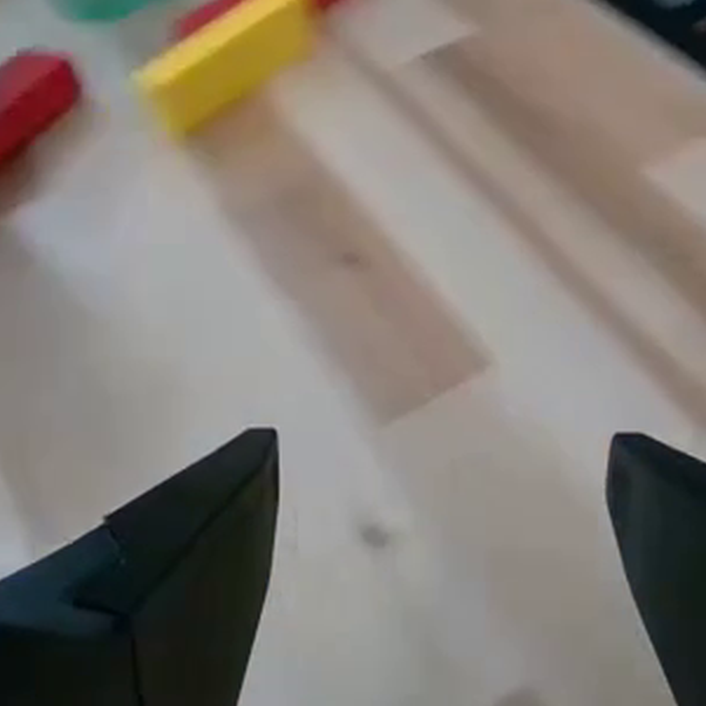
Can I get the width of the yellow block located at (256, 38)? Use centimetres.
The yellow block located at (256, 38): about 2.8 centimetres.

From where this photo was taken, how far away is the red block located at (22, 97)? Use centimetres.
28.6 centimetres or so.

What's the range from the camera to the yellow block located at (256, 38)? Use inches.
Estimated at 11.7 inches.

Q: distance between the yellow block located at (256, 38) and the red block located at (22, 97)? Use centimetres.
Roughly 9.2 centimetres.

